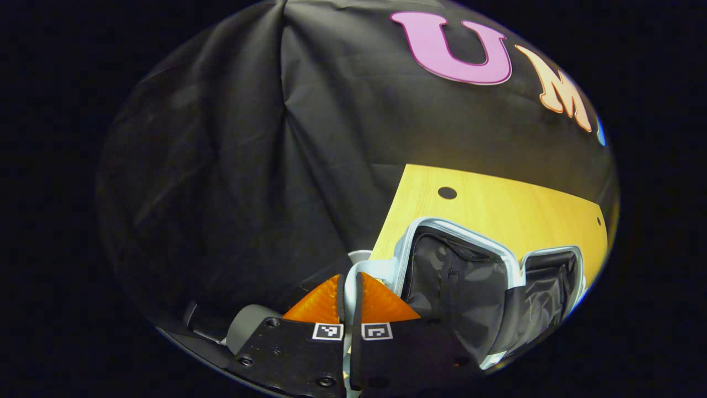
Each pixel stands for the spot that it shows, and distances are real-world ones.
A straight line from the spot at 236,100 to the spot at 263,181 would be 31.8 centimetres long.
The Euclidean distance from the spot at 252,123 to the spot at 246,286 measures 65.0 centimetres.
The spot at 310,235 has a depth from the camera of 70.7 centimetres.
